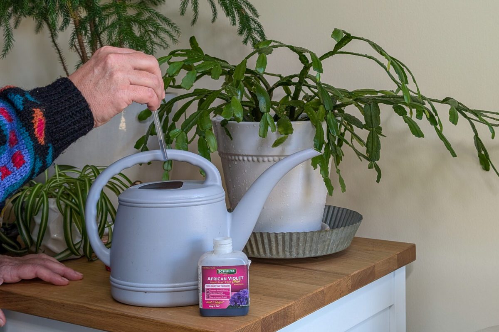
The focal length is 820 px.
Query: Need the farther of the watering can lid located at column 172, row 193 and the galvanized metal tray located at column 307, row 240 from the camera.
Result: The galvanized metal tray
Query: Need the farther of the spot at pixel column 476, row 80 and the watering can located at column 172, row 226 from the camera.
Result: The spot at pixel column 476, row 80
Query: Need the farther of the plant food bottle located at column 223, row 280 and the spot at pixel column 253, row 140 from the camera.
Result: The spot at pixel column 253, row 140
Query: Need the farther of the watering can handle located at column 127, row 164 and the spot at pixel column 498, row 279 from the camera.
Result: The spot at pixel column 498, row 279
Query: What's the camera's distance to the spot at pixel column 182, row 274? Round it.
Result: 110 cm
